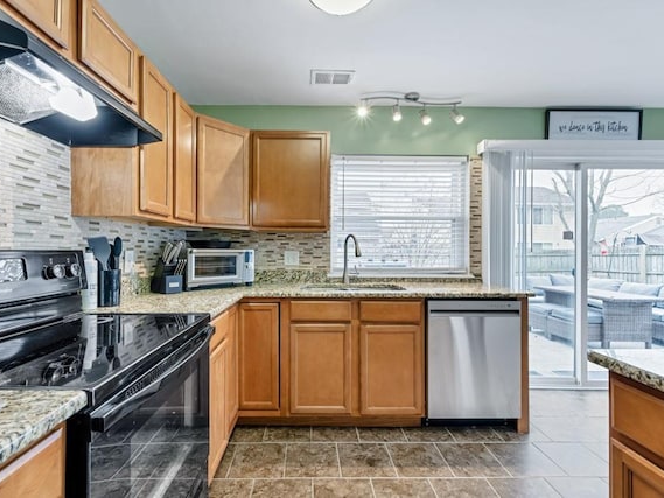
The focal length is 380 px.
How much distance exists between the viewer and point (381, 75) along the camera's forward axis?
264 cm

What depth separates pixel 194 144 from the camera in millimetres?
2473

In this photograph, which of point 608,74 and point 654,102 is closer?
point 608,74

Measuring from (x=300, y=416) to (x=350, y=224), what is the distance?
1535 mm

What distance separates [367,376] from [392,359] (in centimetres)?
20

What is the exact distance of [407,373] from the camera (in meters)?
2.50

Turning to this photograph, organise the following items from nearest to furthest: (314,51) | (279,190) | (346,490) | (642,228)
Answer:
(346,490), (314,51), (279,190), (642,228)

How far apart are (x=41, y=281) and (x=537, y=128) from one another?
3541 mm

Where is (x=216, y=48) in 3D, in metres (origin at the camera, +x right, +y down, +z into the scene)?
(-0.69, -1.20, 2.27)

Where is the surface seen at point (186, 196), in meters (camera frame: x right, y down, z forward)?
(-0.91, -0.33, 2.36)

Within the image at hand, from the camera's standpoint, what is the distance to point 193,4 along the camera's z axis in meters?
1.86

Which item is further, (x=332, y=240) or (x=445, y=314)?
(x=332, y=240)

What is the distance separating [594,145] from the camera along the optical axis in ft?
10.3

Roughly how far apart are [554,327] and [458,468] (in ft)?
6.19

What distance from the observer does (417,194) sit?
10.7ft

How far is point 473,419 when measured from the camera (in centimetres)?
253

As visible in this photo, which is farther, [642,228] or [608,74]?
[642,228]

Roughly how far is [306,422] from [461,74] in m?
2.57

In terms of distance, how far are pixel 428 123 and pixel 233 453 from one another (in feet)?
9.02

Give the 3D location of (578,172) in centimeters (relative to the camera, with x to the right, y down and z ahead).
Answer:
(209, -65, 334)

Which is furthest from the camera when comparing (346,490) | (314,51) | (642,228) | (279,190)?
(642,228)

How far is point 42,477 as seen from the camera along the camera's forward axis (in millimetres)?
682

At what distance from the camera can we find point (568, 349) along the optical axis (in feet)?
11.1
